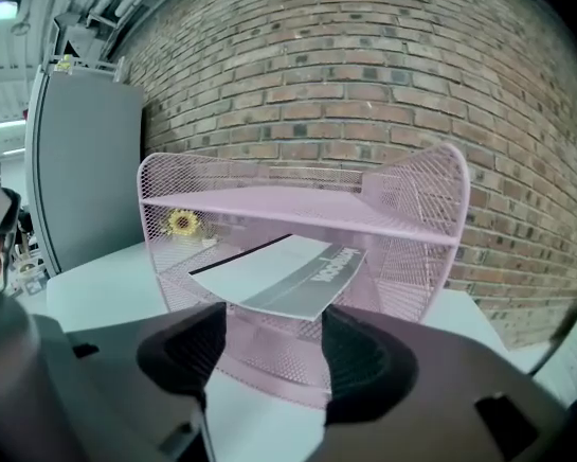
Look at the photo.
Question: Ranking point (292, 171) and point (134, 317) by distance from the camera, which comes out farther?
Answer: point (292, 171)

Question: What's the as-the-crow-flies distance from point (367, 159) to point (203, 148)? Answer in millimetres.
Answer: 562 mm

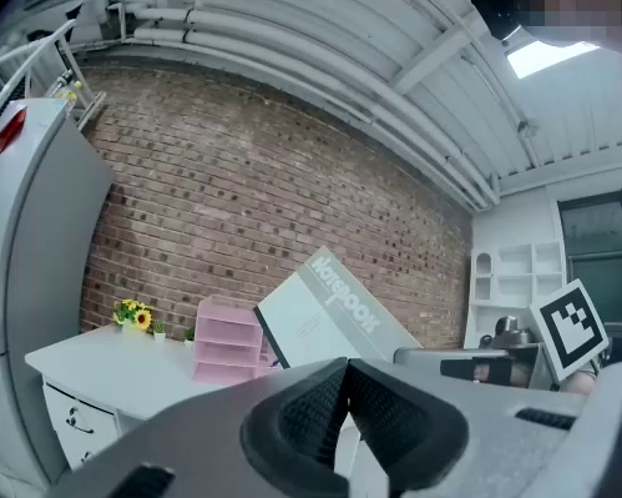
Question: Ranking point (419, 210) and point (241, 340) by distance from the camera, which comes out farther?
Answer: point (419, 210)

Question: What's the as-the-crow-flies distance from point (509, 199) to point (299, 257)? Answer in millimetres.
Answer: 2639 mm

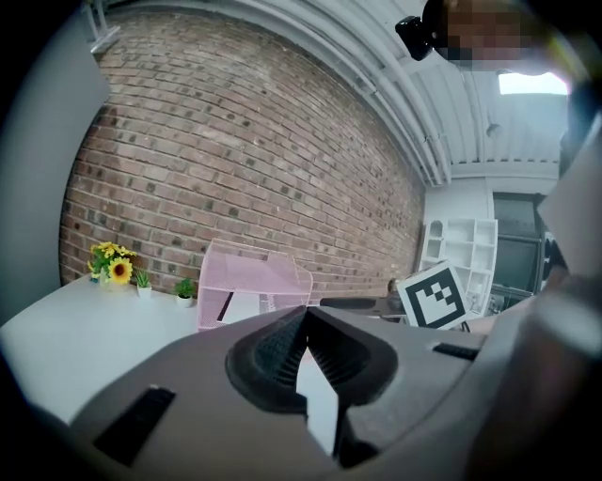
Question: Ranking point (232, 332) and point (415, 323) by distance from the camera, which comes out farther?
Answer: point (415, 323)

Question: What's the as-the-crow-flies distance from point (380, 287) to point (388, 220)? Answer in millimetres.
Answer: 684 mm

